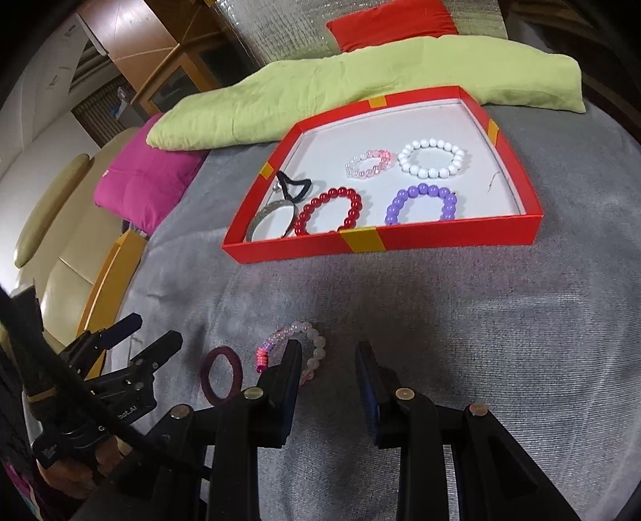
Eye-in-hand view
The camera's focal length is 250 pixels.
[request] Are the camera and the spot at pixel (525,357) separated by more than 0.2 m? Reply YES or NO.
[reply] NO
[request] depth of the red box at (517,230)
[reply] 0.121 m
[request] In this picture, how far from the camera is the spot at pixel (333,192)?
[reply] 0.220 m
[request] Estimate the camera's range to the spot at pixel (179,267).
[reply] 0.310 m
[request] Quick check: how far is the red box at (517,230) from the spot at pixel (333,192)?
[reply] 0.161 m
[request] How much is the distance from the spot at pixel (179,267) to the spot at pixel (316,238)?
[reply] 0.243 m
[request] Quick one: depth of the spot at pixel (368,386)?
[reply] 0.086 m
